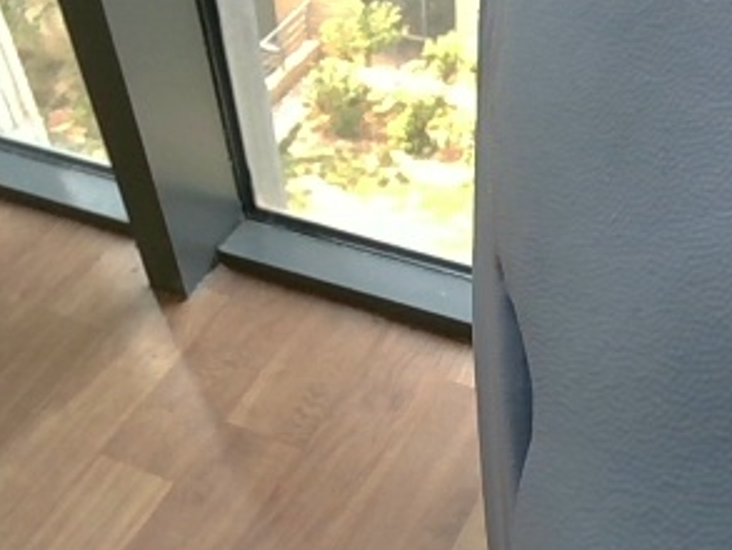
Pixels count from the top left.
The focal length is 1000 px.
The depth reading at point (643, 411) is 68mm.
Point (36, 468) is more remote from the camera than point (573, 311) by 1005mm.
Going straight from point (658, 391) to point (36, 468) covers 1098mm.
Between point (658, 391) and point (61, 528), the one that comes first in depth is point (658, 391).
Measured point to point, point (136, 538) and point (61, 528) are 82mm apart.
